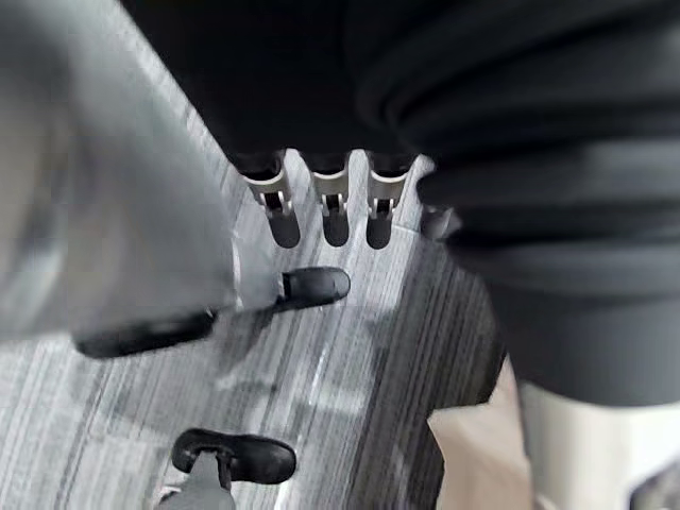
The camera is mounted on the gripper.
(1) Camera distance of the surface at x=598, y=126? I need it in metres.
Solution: 0.047 metres.
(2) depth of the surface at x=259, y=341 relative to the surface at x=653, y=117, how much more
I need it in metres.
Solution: 0.512 metres.
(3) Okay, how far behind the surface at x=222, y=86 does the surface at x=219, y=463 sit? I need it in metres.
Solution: 0.409 metres.
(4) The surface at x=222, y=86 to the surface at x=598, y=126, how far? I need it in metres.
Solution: 0.072 metres.
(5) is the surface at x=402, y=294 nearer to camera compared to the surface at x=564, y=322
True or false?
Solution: False.
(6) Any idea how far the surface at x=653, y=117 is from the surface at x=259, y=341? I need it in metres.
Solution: 0.568 metres.
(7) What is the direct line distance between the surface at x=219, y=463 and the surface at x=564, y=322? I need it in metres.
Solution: 0.557 metres.
